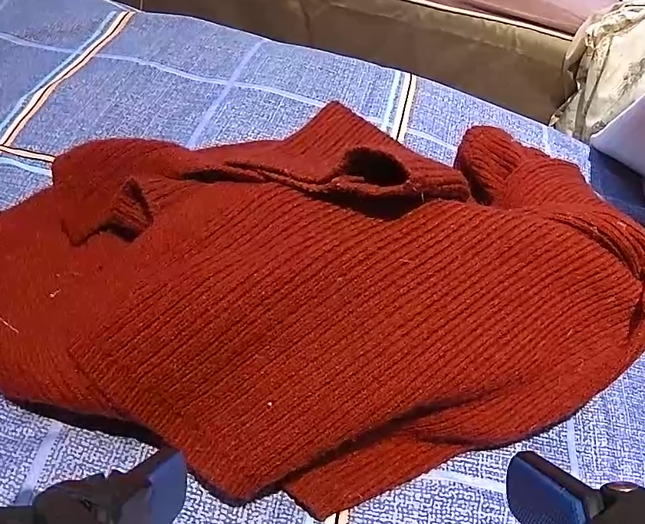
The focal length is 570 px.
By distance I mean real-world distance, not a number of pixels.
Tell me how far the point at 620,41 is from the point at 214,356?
0.90 m

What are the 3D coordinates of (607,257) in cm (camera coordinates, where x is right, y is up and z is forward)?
(16.2, 0.5, 29.9)

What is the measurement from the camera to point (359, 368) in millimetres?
254

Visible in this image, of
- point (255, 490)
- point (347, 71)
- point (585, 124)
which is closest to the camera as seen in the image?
point (255, 490)

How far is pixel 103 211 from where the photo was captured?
0.31m

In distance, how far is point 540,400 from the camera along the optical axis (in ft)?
0.94

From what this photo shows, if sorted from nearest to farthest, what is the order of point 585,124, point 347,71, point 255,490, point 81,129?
point 255,490, point 81,129, point 347,71, point 585,124

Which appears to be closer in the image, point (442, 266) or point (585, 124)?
point (442, 266)

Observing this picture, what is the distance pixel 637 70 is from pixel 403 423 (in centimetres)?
78.8

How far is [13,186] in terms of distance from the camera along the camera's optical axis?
0.36 meters

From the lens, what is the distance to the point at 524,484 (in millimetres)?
113

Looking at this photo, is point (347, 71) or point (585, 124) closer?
point (347, 71)

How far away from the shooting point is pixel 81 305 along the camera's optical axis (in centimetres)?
27.0

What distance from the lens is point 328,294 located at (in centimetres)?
26.2

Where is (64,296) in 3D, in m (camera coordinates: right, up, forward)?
(-0.138, -0.016, 0.286)

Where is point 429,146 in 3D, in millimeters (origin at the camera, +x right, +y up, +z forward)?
(90, 101, 482)

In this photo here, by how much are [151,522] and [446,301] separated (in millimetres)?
199

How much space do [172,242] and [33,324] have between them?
0.09 m

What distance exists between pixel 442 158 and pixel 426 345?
0.844 ft

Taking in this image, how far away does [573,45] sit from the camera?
0.89 m

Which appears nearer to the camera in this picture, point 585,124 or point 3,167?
point 3,167

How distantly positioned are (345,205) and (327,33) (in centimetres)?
72.3

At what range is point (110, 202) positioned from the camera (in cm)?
31.3
